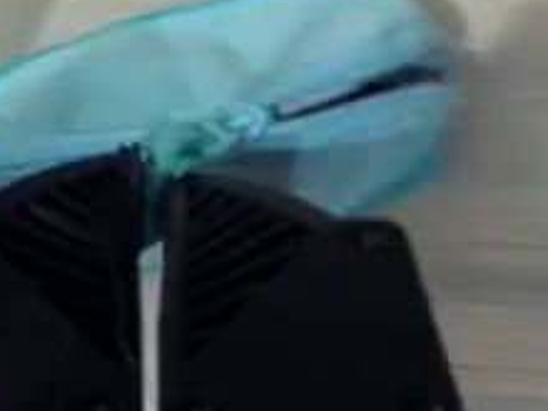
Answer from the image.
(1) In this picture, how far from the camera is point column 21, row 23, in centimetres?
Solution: 34.7 cm, roughly.
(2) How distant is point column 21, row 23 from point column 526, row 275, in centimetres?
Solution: Around 20.7 cm, point to point.
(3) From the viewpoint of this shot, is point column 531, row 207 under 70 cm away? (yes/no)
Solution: yes
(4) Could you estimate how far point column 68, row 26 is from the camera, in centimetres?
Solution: Estimated at 34.3 cm.
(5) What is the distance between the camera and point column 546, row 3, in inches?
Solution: It's roughly 12.2 in from the lens.
